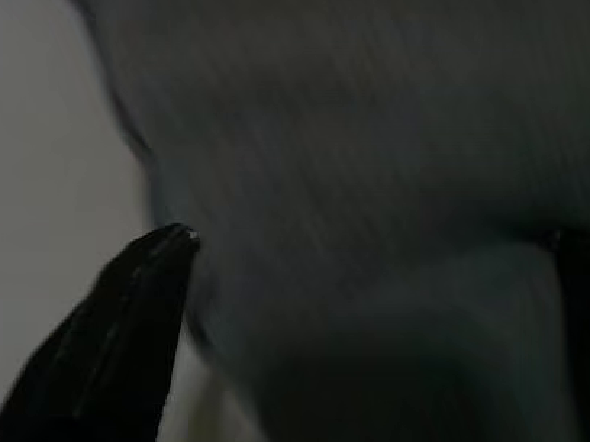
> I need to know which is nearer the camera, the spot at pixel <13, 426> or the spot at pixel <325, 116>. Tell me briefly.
The spot at pixel <13, 426> is closest.
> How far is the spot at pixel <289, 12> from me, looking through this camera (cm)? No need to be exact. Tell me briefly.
Depth: 11 cm.
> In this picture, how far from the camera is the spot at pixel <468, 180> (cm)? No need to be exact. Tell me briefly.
The depth is 10 cm.
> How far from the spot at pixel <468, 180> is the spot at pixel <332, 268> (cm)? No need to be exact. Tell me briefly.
~3 cm
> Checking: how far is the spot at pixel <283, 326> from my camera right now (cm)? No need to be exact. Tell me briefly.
The spot at pixel <283, 326> sits about 11 cm away.
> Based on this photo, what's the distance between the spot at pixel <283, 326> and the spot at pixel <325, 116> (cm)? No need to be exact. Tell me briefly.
4 cm or so.
